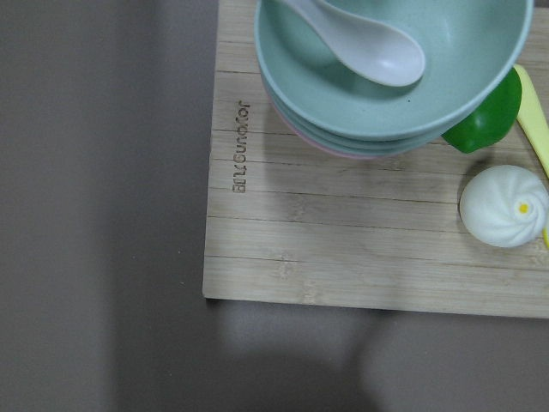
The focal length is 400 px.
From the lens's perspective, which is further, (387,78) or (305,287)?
(305,287)

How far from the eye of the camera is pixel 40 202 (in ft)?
1.060

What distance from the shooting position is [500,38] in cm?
20.5

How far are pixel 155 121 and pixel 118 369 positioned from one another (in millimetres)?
205

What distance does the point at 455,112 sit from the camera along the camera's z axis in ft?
0.623

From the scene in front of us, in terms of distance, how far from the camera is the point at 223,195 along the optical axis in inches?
12.25

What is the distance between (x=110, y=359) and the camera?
1.067 ft

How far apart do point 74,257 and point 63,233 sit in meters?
0.021

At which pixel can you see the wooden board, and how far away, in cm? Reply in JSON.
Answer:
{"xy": [343, 240], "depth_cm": 31.2}

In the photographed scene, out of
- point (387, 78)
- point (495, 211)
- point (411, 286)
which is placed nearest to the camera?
point (387, 78)

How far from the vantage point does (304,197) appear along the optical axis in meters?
0.311

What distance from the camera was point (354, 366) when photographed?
32.2 cm

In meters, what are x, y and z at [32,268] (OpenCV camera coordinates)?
(-0.199, 0.052, 0.324)

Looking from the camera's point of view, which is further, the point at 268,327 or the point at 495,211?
the point at 268,327

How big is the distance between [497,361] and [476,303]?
55mm

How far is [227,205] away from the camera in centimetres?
31.2

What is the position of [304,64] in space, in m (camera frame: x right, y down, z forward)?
(0.018, -0.088, 0.248)

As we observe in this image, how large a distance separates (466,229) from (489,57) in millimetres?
146
